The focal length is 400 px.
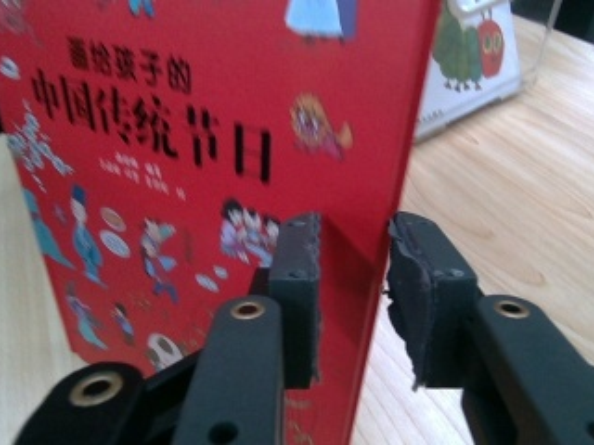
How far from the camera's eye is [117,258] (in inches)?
7.26

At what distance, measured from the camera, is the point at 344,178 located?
9.8 centimetres

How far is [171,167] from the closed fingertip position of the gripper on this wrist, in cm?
7.2

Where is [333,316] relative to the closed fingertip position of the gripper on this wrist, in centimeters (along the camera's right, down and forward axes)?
(-0.4, 2.3, 2.3)

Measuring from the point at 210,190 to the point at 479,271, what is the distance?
7.02 inches

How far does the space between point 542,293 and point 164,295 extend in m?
0.203

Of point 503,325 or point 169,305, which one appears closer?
point 503,325

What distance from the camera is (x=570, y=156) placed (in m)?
0.284

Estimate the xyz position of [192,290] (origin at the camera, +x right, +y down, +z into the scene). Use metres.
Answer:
(-0.042, 0.027, 0.165)

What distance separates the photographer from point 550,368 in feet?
0.179

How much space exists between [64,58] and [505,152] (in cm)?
28.5

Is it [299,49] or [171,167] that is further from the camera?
[171,167]

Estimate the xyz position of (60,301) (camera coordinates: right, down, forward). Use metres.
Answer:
(-0.130, 0.043, 0.229)

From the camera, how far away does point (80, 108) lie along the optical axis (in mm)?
159

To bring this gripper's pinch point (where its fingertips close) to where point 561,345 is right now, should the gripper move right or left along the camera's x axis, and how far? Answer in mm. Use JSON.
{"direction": "right", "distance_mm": 25}

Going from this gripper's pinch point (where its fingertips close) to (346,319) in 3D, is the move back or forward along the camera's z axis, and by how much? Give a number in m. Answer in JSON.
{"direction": "forward", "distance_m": 0.020}

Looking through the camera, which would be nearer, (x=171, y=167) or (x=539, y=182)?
(x=171, y=167)

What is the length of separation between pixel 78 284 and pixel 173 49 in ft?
0.473

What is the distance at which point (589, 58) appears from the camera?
0.358m

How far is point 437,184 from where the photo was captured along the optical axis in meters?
0.288

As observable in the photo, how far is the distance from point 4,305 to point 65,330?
0.250ft

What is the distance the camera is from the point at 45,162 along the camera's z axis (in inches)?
7.26

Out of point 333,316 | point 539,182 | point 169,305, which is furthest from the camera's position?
point 539,182

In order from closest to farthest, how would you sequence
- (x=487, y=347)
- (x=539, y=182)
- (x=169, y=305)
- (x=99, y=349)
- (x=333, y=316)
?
(x=487, y=347)
(x=333, y=316)
(x=169, y=305)
(x=99, y=349)
(x=539, y=182)

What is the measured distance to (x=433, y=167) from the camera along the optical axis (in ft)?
0.984

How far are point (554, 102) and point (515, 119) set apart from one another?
4.1 cm

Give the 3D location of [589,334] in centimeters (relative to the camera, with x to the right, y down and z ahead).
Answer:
(15.5, 5.9, 20.2)
